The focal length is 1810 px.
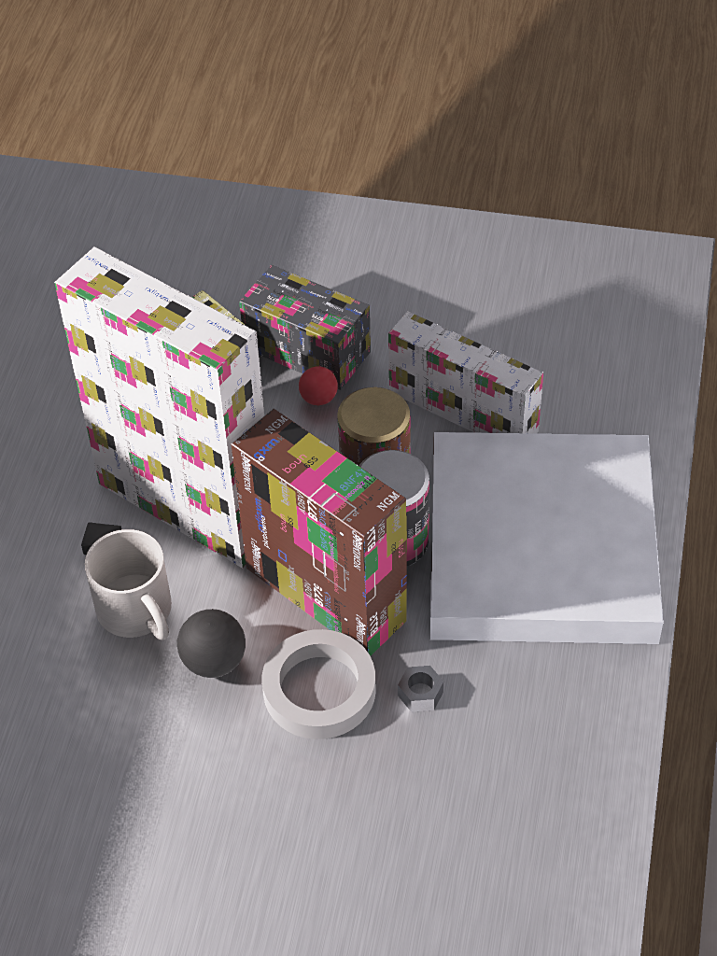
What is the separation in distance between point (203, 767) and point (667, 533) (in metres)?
0.537

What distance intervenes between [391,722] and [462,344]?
419 mm

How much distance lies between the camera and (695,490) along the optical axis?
2.908 meters

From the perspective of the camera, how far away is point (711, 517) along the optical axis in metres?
2.873

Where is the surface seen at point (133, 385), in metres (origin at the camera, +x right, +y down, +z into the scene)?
(-0.215, -0.089, 1.728)

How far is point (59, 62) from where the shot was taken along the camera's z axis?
3.616m

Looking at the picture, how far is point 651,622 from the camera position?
1.754 metres

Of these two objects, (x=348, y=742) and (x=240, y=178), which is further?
(x=240, y=178)

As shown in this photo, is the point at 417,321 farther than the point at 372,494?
Yes

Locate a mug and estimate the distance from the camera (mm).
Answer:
[129, 571], 1842 mm

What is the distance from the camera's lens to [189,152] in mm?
3439

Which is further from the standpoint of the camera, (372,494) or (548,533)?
(548,533)

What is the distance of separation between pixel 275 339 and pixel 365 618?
40.5cm

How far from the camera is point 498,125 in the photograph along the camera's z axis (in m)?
3.466

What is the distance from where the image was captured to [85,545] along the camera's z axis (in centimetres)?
185.4

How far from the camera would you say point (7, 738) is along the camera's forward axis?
1735mm

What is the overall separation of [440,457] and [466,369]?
0.097m

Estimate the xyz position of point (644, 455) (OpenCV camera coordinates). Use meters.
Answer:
(0.298, -0.024, 1.882)
